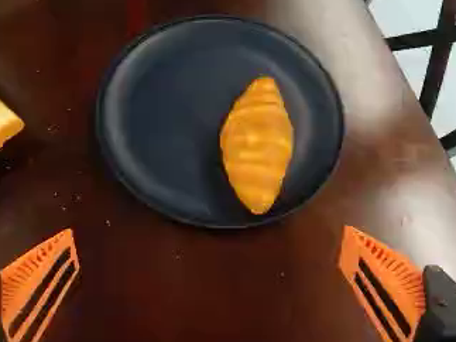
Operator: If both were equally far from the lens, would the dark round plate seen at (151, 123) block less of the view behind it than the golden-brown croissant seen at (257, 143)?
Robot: no
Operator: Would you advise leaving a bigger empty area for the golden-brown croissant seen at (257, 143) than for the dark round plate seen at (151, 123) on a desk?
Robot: no
